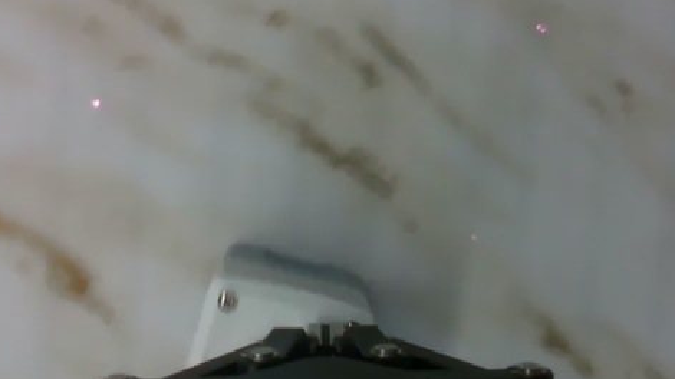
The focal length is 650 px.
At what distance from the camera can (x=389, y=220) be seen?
0.359 meters

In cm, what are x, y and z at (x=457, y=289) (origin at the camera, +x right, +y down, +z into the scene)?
(6.7, 5.6, 36.7)

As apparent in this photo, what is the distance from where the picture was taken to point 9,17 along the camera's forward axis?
326mm

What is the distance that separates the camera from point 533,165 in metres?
0.364

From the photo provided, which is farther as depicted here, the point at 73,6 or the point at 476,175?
the point at 476,175

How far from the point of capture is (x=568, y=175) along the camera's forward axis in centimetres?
36.6

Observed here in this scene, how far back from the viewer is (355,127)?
351 millimetres

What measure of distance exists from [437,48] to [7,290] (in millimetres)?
261

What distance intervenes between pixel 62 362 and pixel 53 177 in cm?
9.9

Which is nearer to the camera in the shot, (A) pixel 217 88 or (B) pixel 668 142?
(A) pixel 217 88

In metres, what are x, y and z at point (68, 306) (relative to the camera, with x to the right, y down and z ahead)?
(-0.142, 0.062, 0.347)

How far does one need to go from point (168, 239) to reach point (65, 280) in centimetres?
5.7

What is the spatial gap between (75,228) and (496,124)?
233mm

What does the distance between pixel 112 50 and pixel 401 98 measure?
0.505ft

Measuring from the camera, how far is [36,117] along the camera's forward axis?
333 millimetres

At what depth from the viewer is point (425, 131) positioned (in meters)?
0.355

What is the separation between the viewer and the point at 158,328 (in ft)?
1.158

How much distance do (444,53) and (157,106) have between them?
157 millimetres

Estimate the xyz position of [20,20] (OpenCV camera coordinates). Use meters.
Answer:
(-0.161, -0.086, 0.326)

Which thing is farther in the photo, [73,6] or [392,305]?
[392,305]

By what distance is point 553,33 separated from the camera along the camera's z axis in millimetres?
356
